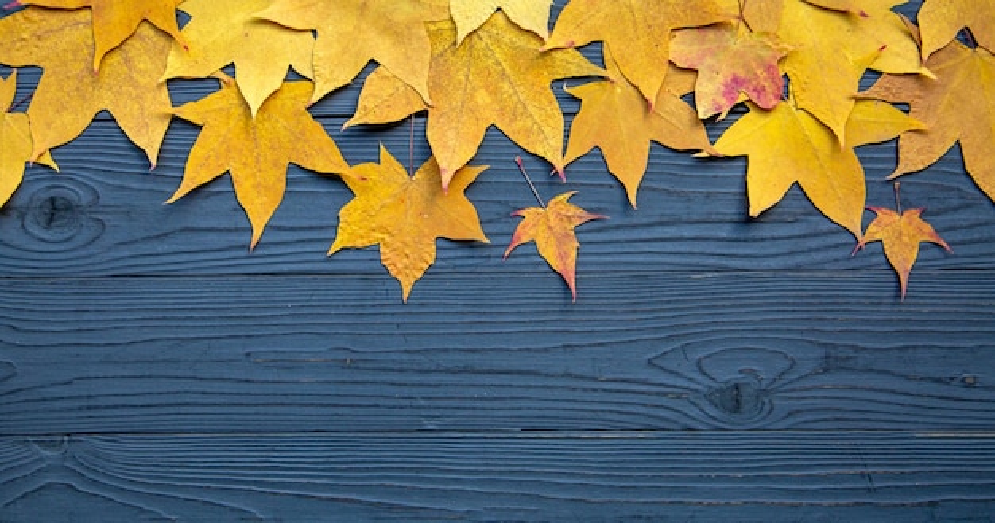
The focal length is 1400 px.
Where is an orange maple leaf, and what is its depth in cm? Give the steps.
Location: (483, 91)
Edges: (347, 123), (601, 75)
Apparent size = √((601 - 347)² + (123 - 75)²) = 258 px
Real size ≈ 17.0 cm
Distance from the camera = focal length · real size / apparent size = 1400 · 17.0 / 258 = 92.2 cm
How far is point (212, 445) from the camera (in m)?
0.927
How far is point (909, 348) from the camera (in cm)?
93.7
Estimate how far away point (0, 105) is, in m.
0.927
